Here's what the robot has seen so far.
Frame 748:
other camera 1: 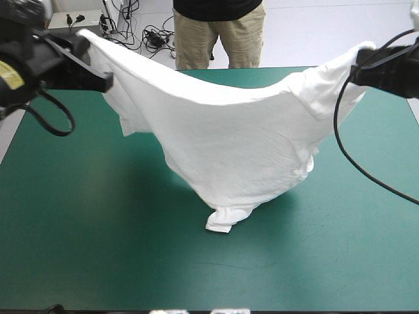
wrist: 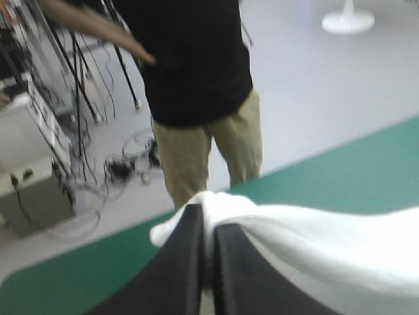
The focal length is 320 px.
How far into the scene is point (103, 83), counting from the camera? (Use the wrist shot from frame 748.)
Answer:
313 centimeters
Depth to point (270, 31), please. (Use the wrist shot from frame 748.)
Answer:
320 centimeters
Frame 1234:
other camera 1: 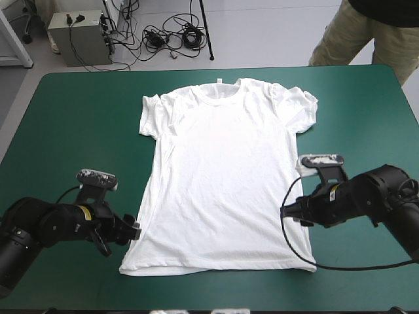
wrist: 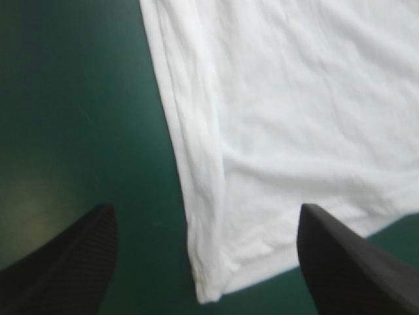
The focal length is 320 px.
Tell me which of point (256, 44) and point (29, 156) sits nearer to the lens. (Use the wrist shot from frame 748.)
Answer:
point (29, 156)
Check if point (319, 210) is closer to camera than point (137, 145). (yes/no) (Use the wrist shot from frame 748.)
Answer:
yes
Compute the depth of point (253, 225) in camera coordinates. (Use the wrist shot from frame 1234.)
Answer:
23 centimeters
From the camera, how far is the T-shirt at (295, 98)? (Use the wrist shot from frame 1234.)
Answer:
24 centimeters
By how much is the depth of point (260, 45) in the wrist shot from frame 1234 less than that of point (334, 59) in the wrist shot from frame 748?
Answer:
237 centimeters
